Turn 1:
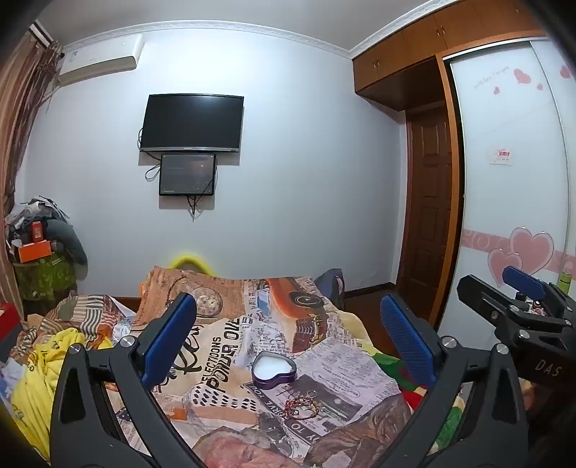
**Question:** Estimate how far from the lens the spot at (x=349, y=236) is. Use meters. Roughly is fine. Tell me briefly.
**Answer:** That's 2.0m.

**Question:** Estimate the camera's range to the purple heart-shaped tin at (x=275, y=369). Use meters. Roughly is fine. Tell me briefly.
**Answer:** About 0.4m.

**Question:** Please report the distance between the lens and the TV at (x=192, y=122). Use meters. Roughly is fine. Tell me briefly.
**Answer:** Roughly 1.3m from the viewpoint.

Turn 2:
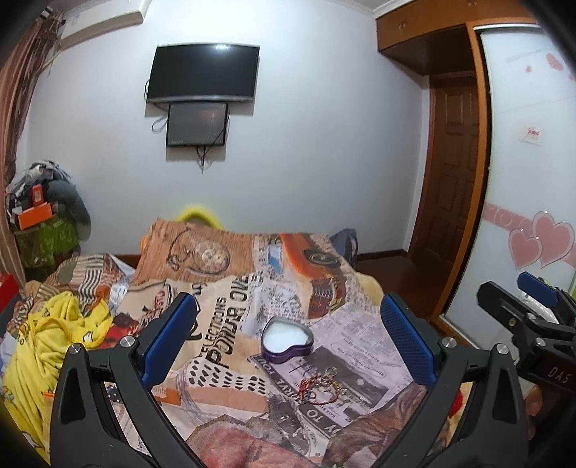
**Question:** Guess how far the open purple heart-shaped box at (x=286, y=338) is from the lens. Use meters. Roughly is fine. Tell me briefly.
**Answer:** Close to 0.4m.

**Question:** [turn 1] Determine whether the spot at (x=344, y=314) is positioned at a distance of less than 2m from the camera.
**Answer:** Yep

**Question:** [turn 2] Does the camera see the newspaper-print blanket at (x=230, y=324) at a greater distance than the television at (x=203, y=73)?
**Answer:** Nope

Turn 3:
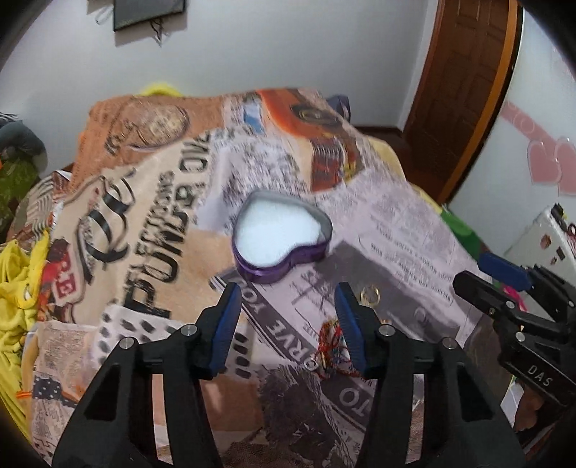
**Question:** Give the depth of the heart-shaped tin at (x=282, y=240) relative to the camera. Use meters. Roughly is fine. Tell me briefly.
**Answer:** Depth: 0.2m.

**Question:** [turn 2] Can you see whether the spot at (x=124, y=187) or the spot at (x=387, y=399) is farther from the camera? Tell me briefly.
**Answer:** The spot at (x=124, y=187) is further.

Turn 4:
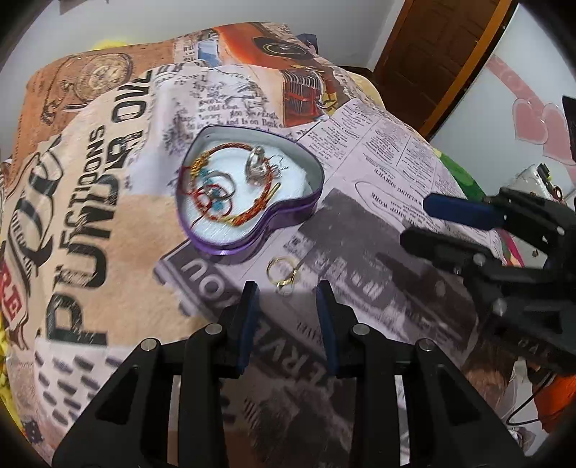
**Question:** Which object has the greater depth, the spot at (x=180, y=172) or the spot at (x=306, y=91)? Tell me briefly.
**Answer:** Looks like the spot at (x=306, y=91).

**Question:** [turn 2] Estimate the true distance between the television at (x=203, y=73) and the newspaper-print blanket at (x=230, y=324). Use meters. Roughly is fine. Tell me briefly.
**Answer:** 1.4m

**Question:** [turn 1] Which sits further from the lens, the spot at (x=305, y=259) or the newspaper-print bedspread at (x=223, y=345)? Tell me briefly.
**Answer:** That's the spot at (x=305, y=259).

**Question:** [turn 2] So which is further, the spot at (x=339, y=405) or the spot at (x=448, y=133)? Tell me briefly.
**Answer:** It would be the spot at (x=448, y=133).

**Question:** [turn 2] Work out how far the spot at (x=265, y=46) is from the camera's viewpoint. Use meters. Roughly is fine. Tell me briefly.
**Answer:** Its depth is about 1.2m.

